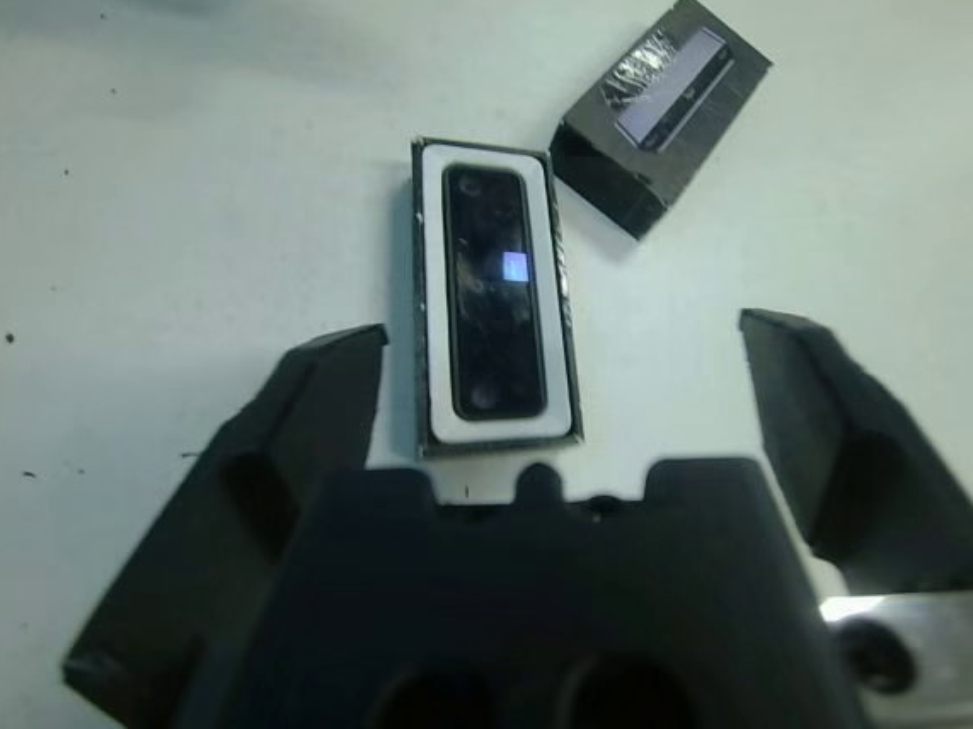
the box real width ... 5 cm
the box distance from lens ... 14 cm
